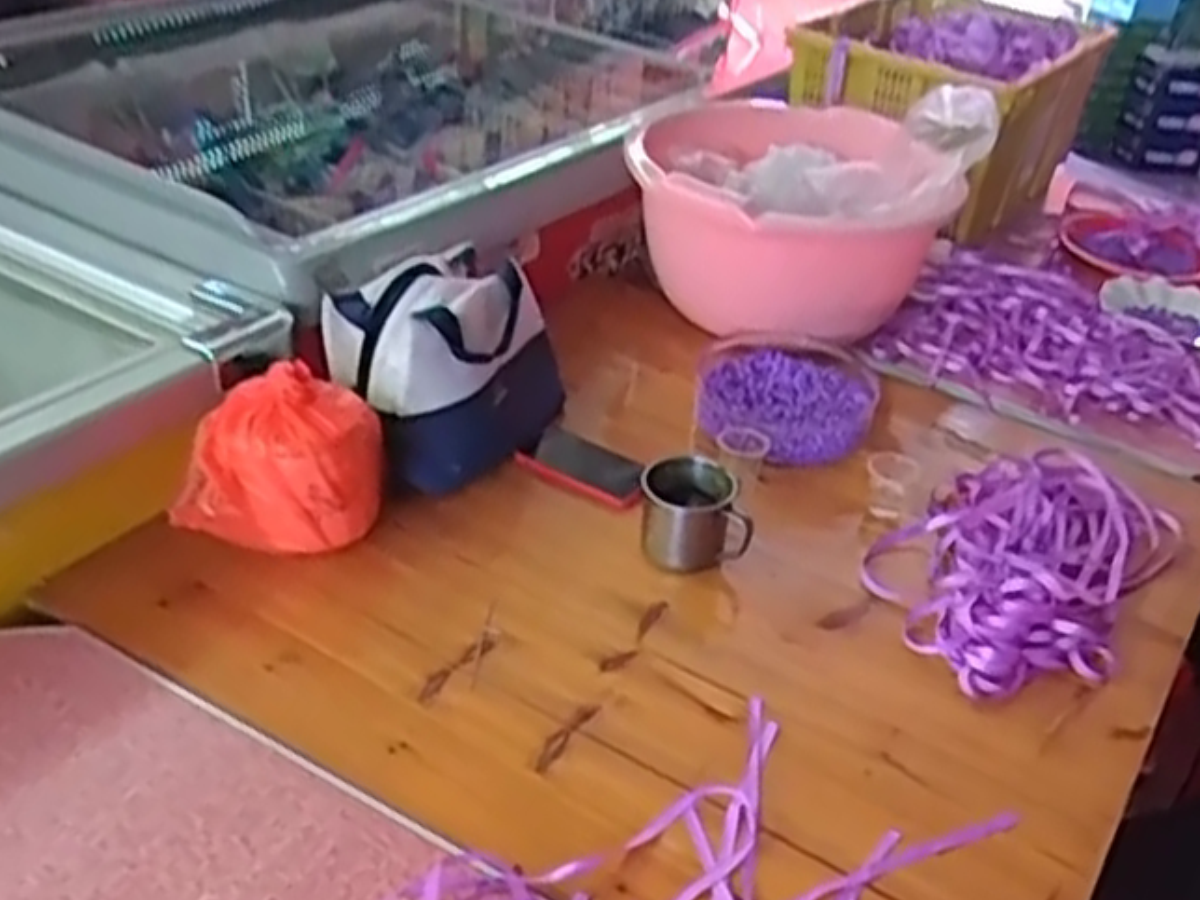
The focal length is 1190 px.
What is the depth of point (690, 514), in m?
1.060
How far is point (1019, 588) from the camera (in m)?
1.103
